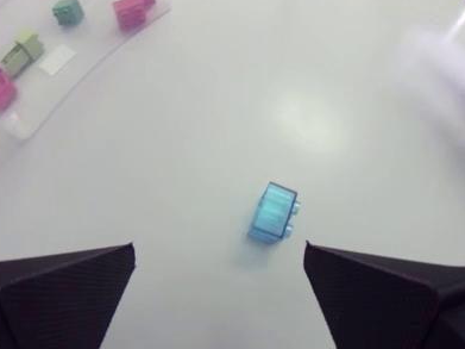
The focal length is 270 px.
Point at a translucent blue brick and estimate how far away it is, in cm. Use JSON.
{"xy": [272, 211], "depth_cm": 16.6}
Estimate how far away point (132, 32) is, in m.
0.26
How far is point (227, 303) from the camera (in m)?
0.17
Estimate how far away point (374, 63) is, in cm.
24.1
